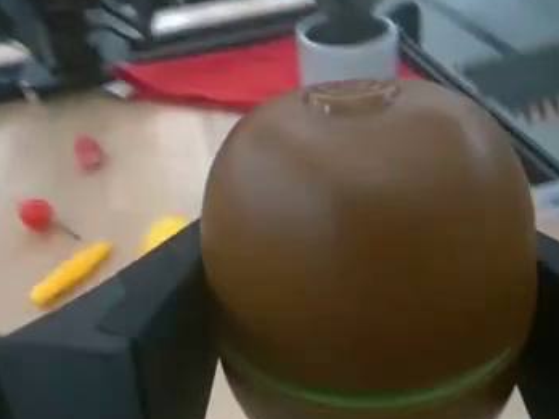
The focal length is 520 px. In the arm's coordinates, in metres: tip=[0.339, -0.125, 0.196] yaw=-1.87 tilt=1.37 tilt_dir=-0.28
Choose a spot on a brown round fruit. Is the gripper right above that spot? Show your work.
Brown round fruit: at (371, 252)
Going straight down, the gripper lands at: (354, 250)
Offset right in the image ≈ 0.001 m
Offset up in the image ≈ -0.032 m
Image right, in the arm's axes = (cos(yaw), sin(yaw)) = (cos(-1.87), sin(-1.87)) = (-0.295, -0.956)
Image up, in the arm's axes = (-sin(yaw), cos(yaw)) = (0.956, -0.295)
Move = offset right · image right + offset up · image up = 0.001 · (-0.295, -0.956) + (-0.032) · (0.956, -0.295) = (-0.031, 0.008) m
Goal = tip + move = (0.339, -0.125) + (-0.031, 0.008) = (0.308, -0.117) m
Length of the move = √((-0.031)² + 0.008²) = 0.032 m
Lined up (within 0.02 m)? 0.032 ≥ 0.02, so no
